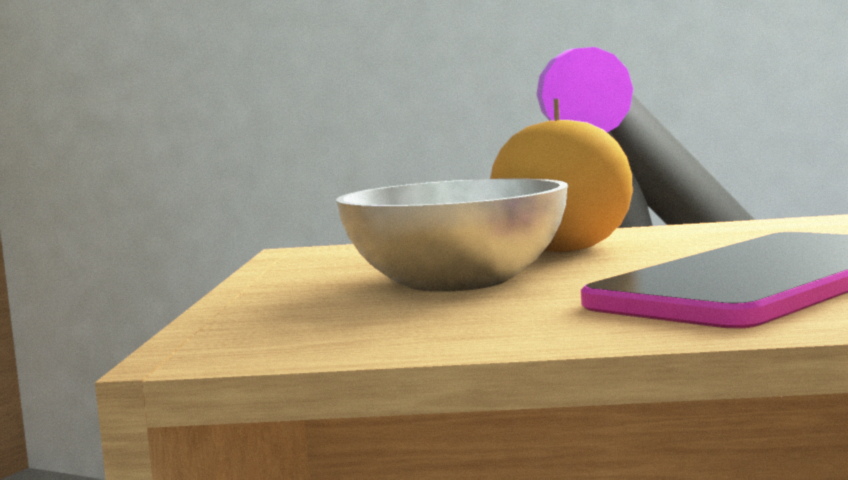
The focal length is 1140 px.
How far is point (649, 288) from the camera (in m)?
0.387
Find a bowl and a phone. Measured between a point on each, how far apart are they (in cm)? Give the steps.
Bowl: at (454, 230), depth ≈ 42.1 cm
Phone: at (731, 282), depth ≈ 38.7 cm
Offset across the image ≈ 9.5 cm
Depth offset = 42.1 − 38.7 = 3.4 cm
Straight-line distance = √(offset across the image² + depth offset²) = √(9.5² + 3.4²) = 10.1 cm
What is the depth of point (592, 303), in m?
0.393
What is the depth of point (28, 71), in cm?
419.0
